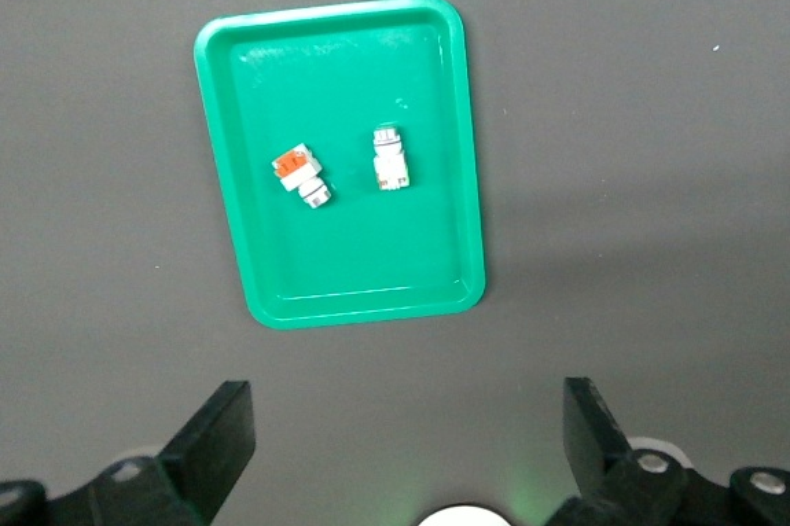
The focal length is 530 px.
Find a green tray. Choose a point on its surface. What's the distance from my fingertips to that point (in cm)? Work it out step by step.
Where the fingertips would meet: at (410, 414), depth ≈ 16.4 cm
Green tray: at (312, 77), depth ≈ 54.8 cm
Ahead = object depth − fingertip depth = 54.8 − 16.4 = 38.4 cm
Right of the fingertips ≈ -12.5 cm
Down from the fingertips ≈ -20.2 cm
Straight-line distance = √(ahead² + right² + down²) = √(38.4² + (-12.5)² + (-20.2)²) = 45.2 cm
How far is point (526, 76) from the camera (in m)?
0.552
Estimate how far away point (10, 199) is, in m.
0.577
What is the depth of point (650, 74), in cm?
55.3
